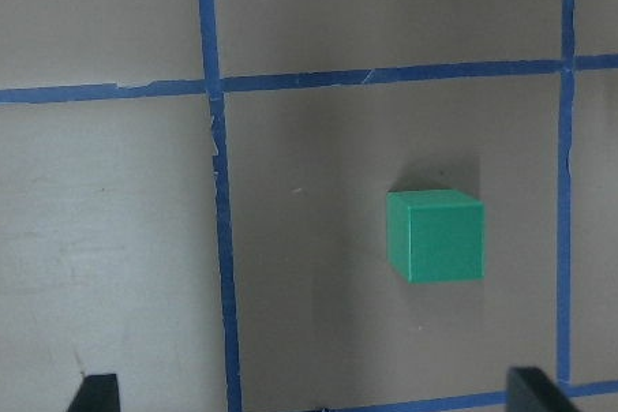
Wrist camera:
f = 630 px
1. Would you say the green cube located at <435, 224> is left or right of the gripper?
right
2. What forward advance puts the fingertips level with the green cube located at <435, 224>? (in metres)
0.230 m
